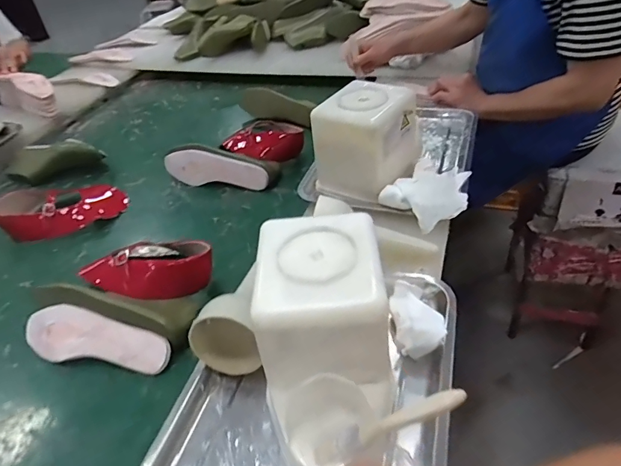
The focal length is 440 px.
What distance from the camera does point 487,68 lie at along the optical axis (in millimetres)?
1004

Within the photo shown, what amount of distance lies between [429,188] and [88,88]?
48.86 inches

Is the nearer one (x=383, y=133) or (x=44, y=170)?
(x=383, y=133)

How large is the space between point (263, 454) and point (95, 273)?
39.2cm

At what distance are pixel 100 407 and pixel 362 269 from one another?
41.4 cm

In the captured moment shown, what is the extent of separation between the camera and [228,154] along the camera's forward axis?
932 millimetres

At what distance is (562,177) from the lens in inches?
40.47

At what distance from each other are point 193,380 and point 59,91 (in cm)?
127.2

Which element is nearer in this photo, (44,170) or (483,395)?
(44,170)

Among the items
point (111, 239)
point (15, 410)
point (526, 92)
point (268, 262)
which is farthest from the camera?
point (526, 92)

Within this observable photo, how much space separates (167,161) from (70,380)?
522 millimetres

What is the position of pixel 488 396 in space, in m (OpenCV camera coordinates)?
(0.577, 0.529, 1.412)

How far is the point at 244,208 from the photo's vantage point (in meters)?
0.90

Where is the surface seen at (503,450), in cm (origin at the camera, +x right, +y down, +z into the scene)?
(60.7, 68.1, 137.1)

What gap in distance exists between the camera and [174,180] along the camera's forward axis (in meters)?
1.01

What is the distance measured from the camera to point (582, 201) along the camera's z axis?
1037 millimetres

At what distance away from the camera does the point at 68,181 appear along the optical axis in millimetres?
1041

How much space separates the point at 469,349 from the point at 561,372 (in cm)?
29.0

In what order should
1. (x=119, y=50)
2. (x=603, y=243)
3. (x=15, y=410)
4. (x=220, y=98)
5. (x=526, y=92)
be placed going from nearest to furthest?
(x=15, y=410) → (x=526, y=92) → (x=603, y=243) → (x=220, y=98) → (x=119, y=50)

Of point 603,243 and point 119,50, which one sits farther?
point 119,50

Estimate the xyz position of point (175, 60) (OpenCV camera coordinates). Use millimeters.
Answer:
(-470, -600, 1519)

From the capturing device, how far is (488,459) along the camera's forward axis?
137.2 cm

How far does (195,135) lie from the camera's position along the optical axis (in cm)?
118.6
